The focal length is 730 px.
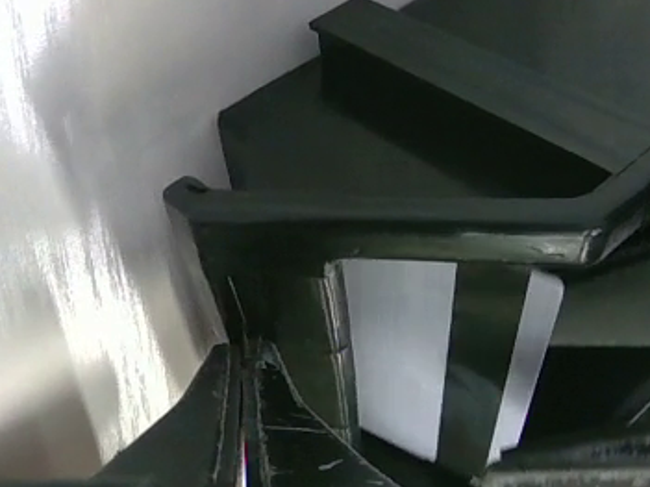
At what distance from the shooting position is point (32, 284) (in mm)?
140

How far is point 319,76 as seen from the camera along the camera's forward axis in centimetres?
15.7

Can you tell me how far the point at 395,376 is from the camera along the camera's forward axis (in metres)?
0.15

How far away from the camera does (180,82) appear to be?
0.14 meters

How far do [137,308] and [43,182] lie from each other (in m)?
0.04

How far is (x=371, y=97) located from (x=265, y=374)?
2.48 inches

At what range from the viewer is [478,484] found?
0.16 metres

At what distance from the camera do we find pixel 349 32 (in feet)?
0.49

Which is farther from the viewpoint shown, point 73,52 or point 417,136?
point 417,136

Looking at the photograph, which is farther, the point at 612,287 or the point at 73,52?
the point at 612,287

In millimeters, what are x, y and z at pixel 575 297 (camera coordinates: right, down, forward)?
(48, 11, 147)

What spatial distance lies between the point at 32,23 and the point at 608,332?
12.6 centimetres

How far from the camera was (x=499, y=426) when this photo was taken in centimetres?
14.6

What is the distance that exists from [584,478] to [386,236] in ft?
0.19

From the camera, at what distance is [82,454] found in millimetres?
178

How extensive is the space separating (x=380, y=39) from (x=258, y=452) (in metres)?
0.09

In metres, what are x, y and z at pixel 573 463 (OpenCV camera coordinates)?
(0.043, 0.039, 0.131)

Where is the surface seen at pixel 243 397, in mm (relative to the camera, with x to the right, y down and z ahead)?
(-12, 23, 108)

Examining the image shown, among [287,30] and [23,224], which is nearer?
[23,224]

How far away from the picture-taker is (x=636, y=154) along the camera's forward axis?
4.71 inches

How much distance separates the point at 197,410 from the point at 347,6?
95 mm
